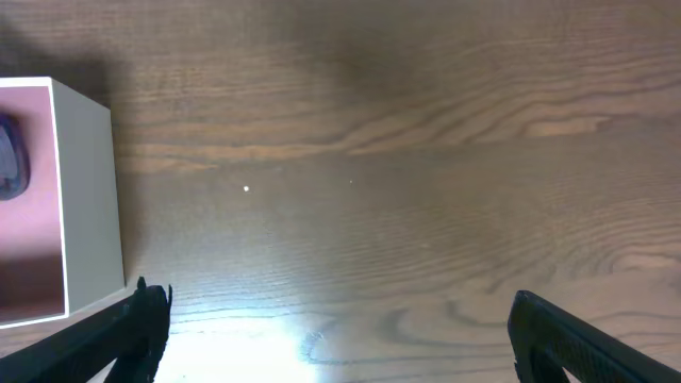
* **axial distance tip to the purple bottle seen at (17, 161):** 24.1 centimeters
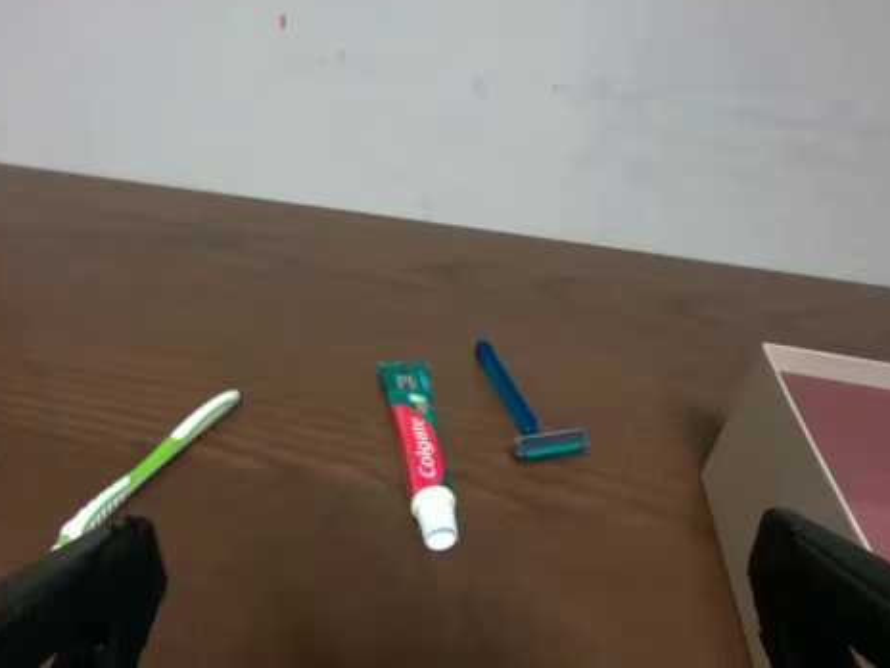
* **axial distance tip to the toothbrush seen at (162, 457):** 18.5 centimeters
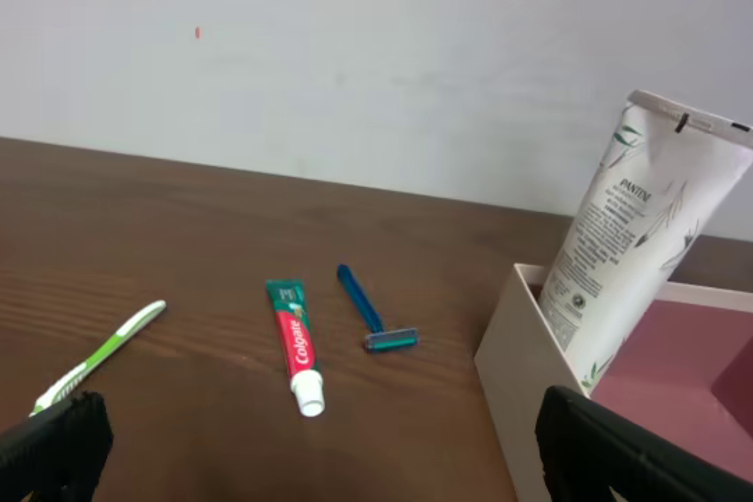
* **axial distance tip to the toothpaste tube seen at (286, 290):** 26.4 centimeters
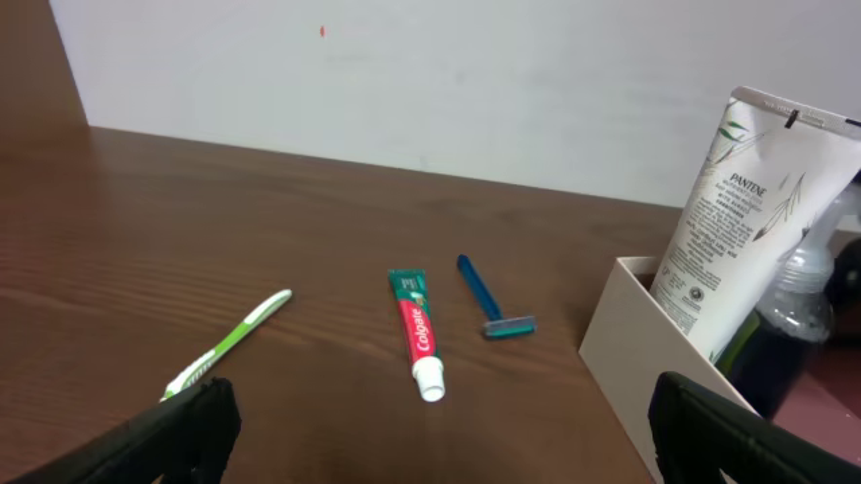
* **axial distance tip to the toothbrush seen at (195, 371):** 15.0 centimeters
